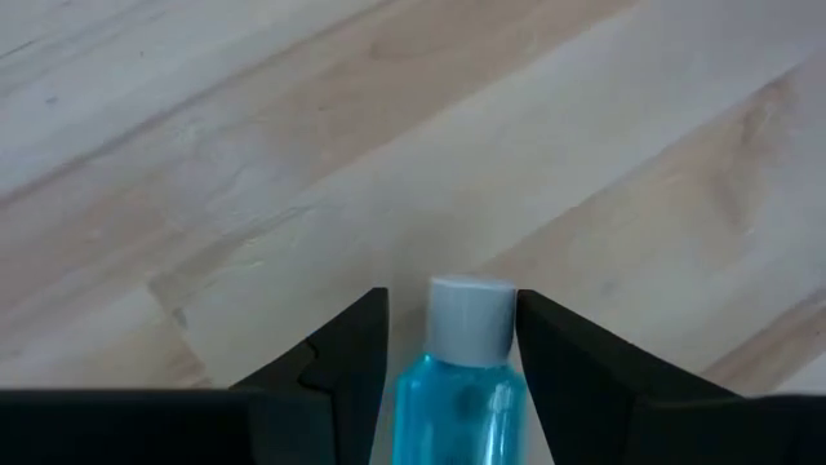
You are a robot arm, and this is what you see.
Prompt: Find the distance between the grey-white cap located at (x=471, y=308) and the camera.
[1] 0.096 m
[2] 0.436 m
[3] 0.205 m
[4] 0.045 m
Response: [1] 0.096 m

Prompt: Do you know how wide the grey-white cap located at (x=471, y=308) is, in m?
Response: 0.021 m

